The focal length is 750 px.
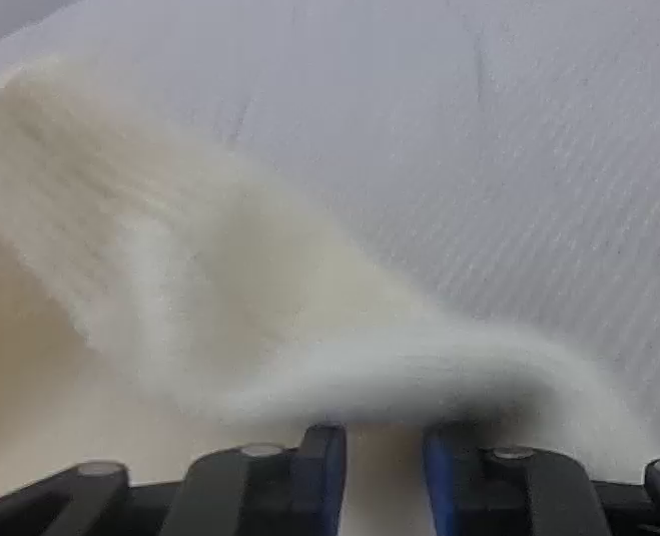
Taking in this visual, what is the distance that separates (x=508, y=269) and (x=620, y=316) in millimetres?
37

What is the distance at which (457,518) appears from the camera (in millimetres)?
94

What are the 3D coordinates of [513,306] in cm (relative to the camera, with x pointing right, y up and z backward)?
(4.8, -1.0, -19.5)

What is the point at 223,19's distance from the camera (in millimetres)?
416

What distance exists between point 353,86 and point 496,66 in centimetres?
6.3

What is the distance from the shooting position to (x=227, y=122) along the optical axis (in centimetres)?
32.9

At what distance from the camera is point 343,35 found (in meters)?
0.340

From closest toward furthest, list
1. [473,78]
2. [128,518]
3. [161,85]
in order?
[128,518] < [473,78] < [161,85]

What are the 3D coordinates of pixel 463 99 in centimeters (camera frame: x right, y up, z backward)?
(4.8, 6.2, -26.7)

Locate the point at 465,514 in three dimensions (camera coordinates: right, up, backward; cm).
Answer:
(1.7, -3.3, -9.4)

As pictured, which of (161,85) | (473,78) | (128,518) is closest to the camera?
(128,518)

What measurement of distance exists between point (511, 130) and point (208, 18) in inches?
9.75

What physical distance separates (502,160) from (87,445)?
0.508ft

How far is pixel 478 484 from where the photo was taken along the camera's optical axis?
0.098 meters

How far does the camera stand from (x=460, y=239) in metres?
0.220

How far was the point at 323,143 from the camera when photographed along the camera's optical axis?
0.936 feet

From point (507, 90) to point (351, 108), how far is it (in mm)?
66

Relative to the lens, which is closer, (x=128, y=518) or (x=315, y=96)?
(x=128, y=518)

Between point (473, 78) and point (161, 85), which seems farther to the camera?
point (161, 85)

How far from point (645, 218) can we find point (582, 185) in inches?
0.98

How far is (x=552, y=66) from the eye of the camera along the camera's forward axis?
0.257 metres

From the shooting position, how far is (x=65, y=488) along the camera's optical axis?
0.285 feet
